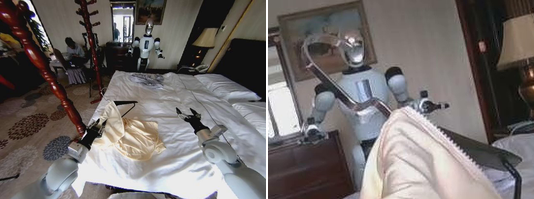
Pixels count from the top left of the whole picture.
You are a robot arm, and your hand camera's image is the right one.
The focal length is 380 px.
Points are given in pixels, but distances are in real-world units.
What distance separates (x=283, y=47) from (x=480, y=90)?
1976 millimetres

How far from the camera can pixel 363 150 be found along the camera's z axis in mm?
2147

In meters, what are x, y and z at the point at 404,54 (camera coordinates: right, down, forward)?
(0.032, -0.431, 3.891)

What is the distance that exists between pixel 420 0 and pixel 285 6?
4.314 ft

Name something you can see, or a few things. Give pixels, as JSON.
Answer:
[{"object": "fabric", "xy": [427, 172]}]

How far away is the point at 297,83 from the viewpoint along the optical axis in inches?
139.45

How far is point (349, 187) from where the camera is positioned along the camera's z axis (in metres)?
3.183

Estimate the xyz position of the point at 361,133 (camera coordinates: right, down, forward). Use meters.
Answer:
(-0.221, 0.194, 2.147)

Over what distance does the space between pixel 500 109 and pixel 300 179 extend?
212.6cm

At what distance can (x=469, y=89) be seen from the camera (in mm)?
4053

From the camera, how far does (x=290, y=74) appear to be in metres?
3.531

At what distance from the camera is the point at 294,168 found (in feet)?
10.039

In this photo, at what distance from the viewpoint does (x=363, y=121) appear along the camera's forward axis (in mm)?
2108

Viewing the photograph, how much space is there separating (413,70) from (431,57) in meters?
0.226

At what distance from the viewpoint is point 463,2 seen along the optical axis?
13.042ft
